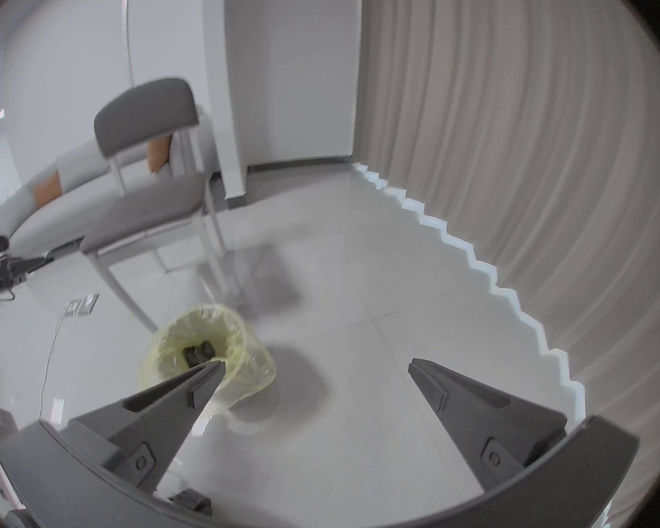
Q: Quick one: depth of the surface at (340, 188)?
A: 1564 mm.
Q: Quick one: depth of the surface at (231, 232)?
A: 1069 mm.
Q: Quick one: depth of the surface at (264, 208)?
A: 1273 mm.
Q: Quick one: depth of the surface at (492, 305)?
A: 776 mm.
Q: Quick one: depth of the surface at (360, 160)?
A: 1934 mm.
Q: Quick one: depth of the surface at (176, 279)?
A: 794 mm.
